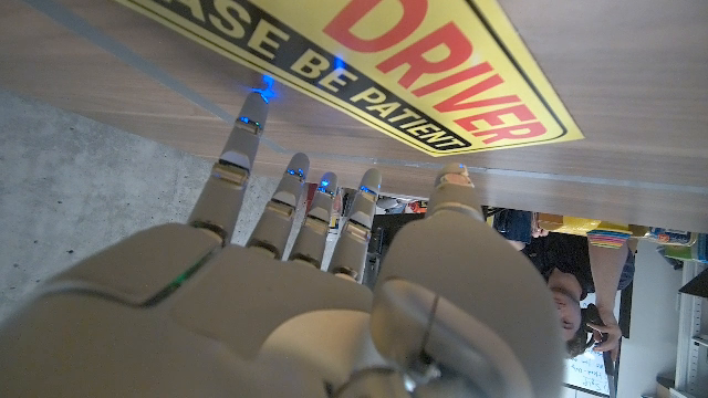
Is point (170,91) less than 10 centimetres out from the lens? No.
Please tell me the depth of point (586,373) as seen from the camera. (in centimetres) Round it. I'd say 163 centimetres.
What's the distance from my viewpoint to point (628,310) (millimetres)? Depth: 1609 millimetres.
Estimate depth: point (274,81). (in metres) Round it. Around 0.13 metres.
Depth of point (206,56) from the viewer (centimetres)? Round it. I'd say 12 centimetres.
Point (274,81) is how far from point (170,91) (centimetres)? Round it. roughly 9 centimetres
